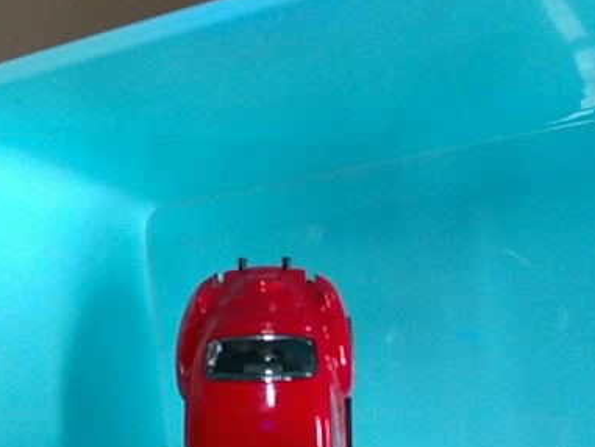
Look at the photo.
Q1. Which is more close to camera, point (336,78) or point (472,268)? Answer in a sentence.
A1. Between point (472,268) and point (336,78), the nearer to the camera turns out to be point (336,78).

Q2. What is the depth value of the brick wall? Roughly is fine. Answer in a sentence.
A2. I don't see any brick wall in this image.

Q3. Which object has the greater depth, point (488,188) or point (222,441)? Answer in a sentence.
A3. Comparing how far point (488,188) and point (222,441) are from the camera, the farther is point (488,188).

Q4. Find any box wall. Give the pixel, then the depth in centimetres.
A4. (27,241), 17 cm

Q5. Do you have the red beetle toy in sight?
A5. yes

